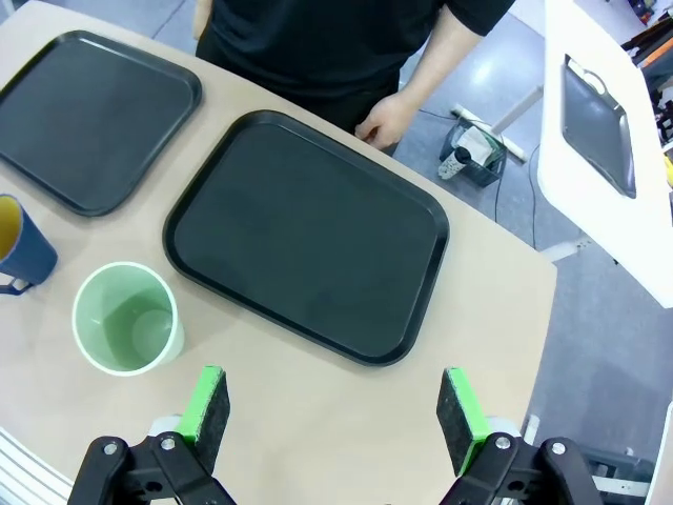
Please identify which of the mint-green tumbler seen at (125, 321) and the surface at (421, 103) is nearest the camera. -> The mint-green tumbler seen at (125, 321)
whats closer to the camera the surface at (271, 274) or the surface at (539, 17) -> The surface at (271, 274)
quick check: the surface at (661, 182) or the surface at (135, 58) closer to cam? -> The surface at (135, 58)
